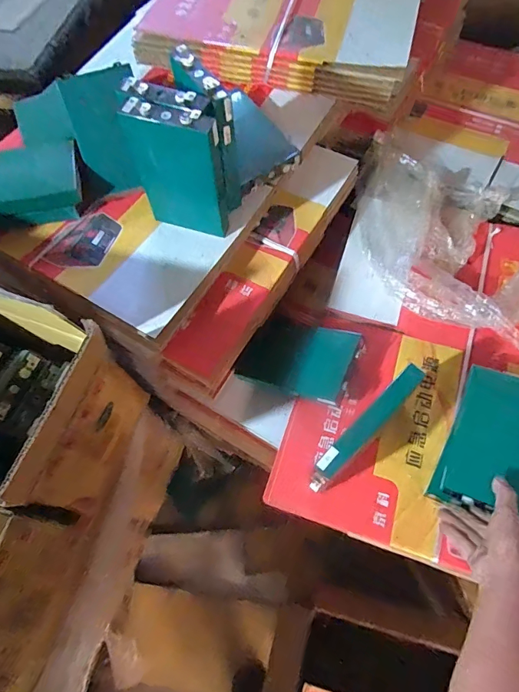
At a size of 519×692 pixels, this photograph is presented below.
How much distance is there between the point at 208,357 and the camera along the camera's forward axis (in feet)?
2.34

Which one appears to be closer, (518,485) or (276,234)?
(518,485)

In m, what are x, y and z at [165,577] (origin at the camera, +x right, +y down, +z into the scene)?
(-0.266, 0.654, 1.208)

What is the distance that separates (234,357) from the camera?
750mm

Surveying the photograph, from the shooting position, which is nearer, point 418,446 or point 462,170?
point 418,446

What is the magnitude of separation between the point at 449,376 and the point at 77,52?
4.881 feet

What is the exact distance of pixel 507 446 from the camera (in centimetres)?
64.4

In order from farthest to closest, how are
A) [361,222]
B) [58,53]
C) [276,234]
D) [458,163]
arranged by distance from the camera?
[58,53] > [458,163] > [361,222] > [276,234]

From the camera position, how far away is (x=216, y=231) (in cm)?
74.5

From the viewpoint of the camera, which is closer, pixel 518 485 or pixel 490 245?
pixel 518 485

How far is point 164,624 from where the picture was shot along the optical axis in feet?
3.83

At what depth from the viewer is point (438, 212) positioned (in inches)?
33.27

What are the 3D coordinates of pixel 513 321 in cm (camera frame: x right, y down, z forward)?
(46.1, -4.4, 77.8)

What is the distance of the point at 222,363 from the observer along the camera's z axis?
2.403 feet

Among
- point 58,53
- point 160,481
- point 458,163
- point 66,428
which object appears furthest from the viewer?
point 58,53

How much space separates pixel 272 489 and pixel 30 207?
641 millimetres

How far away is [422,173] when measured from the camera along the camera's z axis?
2.931ft

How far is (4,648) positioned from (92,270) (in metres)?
0.56

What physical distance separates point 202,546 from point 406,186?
1.09 m

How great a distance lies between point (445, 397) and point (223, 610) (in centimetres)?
86.8

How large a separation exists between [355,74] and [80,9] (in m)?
1.02

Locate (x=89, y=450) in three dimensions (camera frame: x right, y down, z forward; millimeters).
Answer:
(-265, 163, 666)

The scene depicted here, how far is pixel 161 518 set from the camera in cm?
124.3
